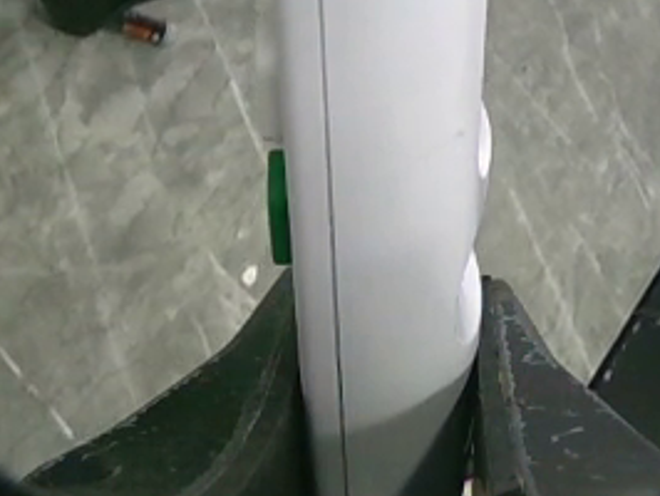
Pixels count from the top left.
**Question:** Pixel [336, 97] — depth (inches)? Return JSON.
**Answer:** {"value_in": 3.1}

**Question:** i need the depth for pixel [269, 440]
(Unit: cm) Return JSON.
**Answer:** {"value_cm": 8.6}

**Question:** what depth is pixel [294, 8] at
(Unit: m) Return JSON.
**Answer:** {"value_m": 0.074}

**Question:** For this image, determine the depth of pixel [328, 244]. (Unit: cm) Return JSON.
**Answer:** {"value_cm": 8.7}

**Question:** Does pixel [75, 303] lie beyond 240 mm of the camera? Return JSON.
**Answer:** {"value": true}

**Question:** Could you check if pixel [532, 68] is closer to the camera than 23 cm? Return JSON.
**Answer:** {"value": false}

